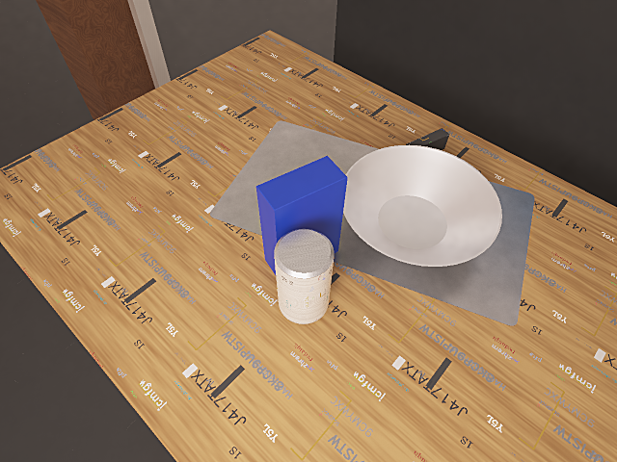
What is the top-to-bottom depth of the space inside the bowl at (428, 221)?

50mm

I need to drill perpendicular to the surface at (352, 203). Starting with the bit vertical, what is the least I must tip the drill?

42 degrees

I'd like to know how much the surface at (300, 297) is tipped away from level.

90 degrees

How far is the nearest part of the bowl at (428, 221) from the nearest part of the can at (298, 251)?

65mm

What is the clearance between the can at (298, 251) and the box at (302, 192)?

10mm

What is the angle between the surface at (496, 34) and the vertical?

0 degrees

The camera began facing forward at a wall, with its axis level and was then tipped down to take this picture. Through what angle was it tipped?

53 degrees

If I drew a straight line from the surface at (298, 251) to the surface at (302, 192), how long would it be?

67mm

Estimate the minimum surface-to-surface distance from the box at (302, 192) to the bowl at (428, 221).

13mm

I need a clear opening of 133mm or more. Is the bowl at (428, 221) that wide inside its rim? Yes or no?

yes

